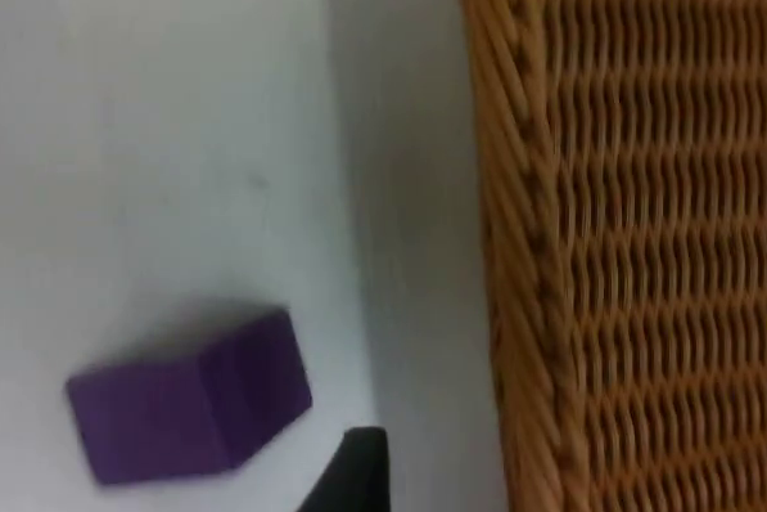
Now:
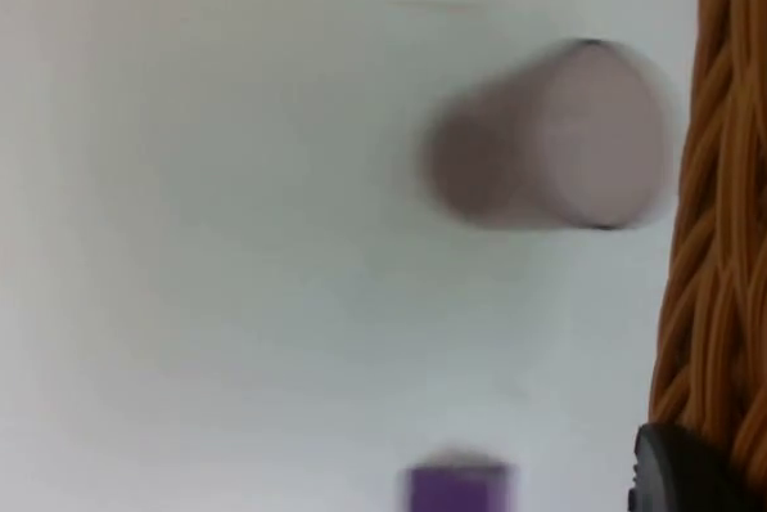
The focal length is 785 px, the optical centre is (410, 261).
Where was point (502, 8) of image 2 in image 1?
out of view
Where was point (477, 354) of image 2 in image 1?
[131, 127]
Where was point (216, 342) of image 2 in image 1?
out of view
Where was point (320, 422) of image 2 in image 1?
out of view
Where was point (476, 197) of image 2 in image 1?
out of view
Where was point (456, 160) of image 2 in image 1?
out of view
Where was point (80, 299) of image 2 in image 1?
out of view
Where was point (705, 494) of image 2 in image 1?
on the gripper
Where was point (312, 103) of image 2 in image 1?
out of view
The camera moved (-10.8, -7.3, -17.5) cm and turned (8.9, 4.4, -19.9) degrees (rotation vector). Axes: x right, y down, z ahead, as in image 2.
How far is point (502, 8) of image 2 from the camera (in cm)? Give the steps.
Same point in image 1: out of view, so can't triangulate
Estimated depth ≈ 39.0 cm
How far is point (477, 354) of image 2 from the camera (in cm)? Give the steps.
Same point in image 1: (131, 127)
Lens distortion: small
Corrected for the turn = (131, 127) rotated by (-8.9, -4.4, 19.9) degrees = (112, 149)
Disparity in x = 112 − 477 = -365 px
Pixels from centre = 112 − 410 = -298 px
Depth = (focal length × move right − pixels from centre × move ahead) ÷ disparity = (785 × (-10.8) − (-298) × (-17.5)) ÷ (-365) = (-8478 − 5215) ÷ (-365) = -13693 ÷ (-365) = 37.5 cm
